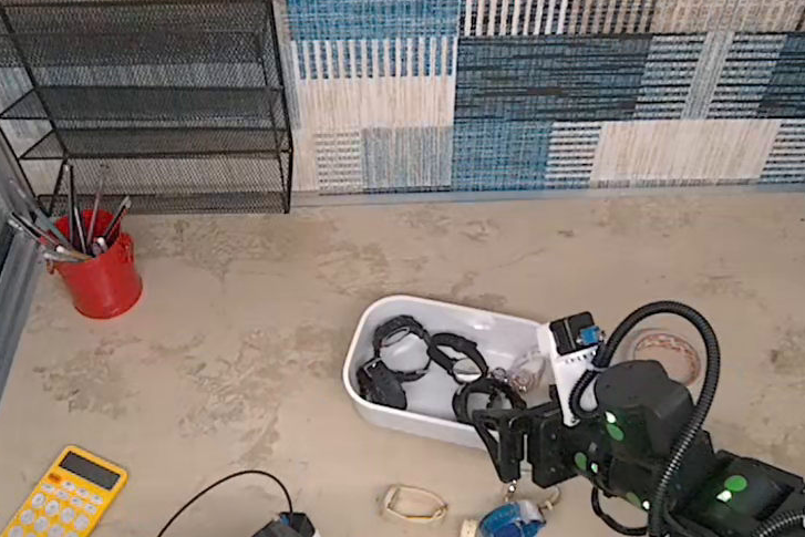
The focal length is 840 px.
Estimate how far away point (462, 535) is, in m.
0.87
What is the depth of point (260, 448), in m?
0.98
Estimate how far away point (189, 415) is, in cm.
101.0
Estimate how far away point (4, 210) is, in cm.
121.9
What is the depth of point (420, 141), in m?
1.21
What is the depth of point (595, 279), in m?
1.15
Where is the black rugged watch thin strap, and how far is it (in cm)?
(402, 344), 106.9 cm
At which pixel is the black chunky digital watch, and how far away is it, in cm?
(378, 384), 96.2 cm
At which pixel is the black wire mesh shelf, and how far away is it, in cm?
(144, 85), 112.1 cm
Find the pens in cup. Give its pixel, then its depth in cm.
(71, 238), 106.7 cm
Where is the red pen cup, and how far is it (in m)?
(107, 285), 1.103 m
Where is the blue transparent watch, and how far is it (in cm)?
(507, 527), 85.4 cm
